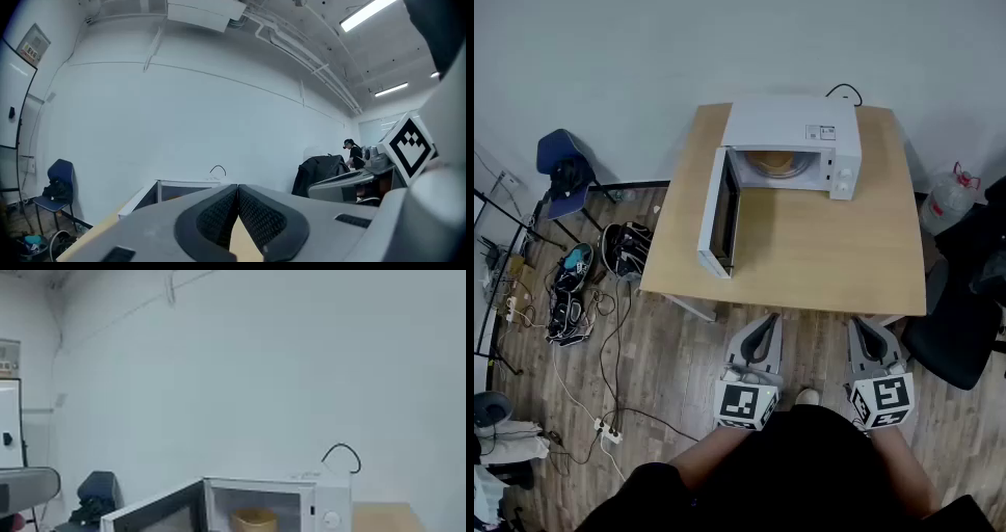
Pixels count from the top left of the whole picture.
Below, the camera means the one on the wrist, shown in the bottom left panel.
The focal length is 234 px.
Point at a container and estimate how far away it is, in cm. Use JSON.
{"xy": [255, 522], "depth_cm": 74.4}
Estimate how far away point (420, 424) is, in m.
0.788
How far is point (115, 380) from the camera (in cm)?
170.4
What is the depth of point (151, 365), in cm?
151.5
